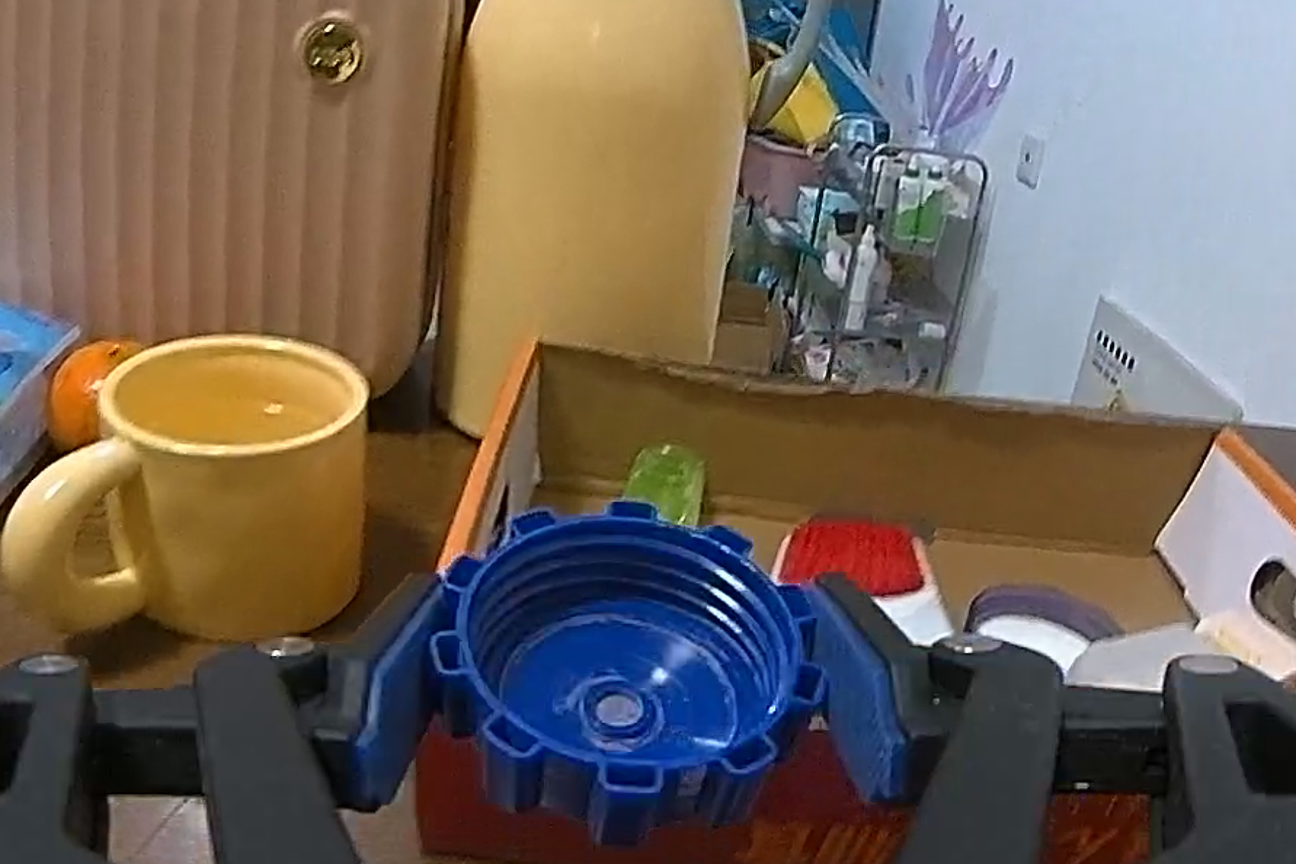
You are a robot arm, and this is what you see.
**If the goal is to get the yellow mug nearer the photo's vertical midline, should I tap its right or left side? Return JSON.**
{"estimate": "left"}

**If you moved each item into the custom-cut foam slot meant for the other, which would drop in easily, the big blue screw cap at pixel x=624, y=665 or the yellow mug? Return JSON.**
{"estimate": "the big blue screw cap"}

**If someone behind the camera can't find the big blue screw cap at pixel x=624, y=665, should I say check to the left or right of the yellow mug? Return JSON.**
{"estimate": "right"}

**If each were laid down on its own shelf, which would need the shorter shelf, the yellow mug or the big blue screw cap at pixel x=624, y=665? Return JSON.**
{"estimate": "the big blue screw cap"}

